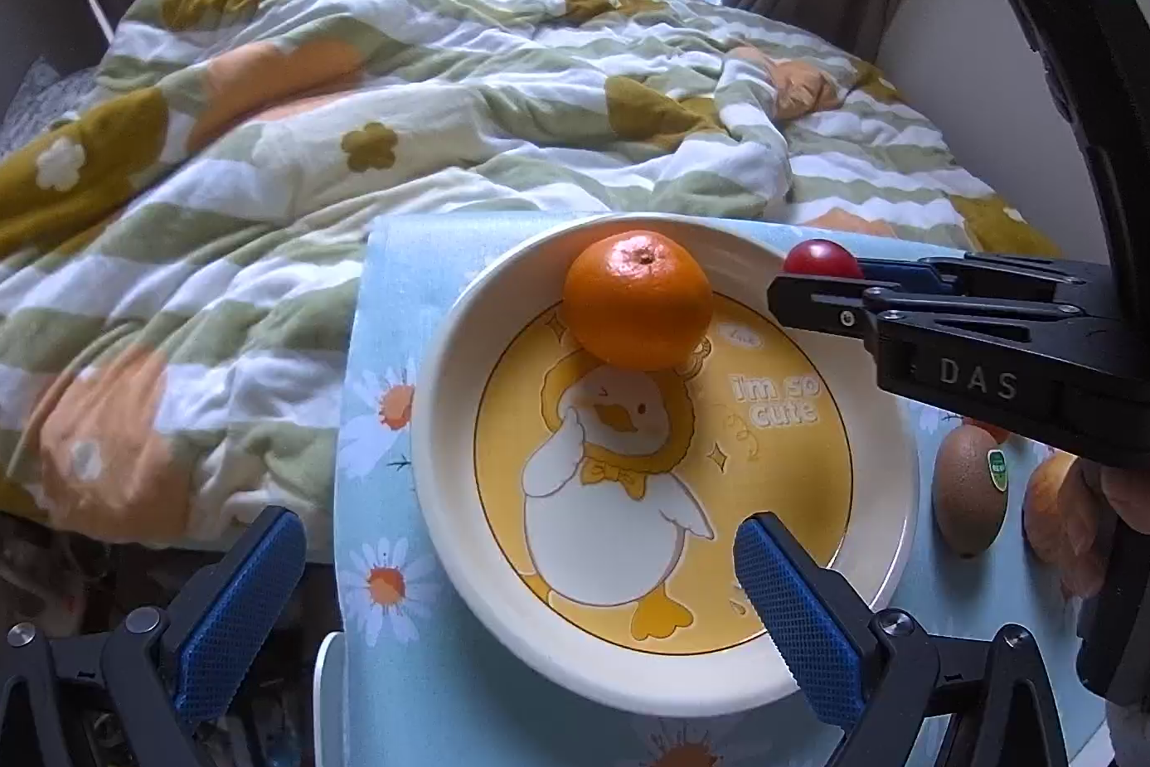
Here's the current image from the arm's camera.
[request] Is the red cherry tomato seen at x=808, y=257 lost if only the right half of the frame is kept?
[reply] No
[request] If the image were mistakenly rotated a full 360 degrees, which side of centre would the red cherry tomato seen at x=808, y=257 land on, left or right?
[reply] Right
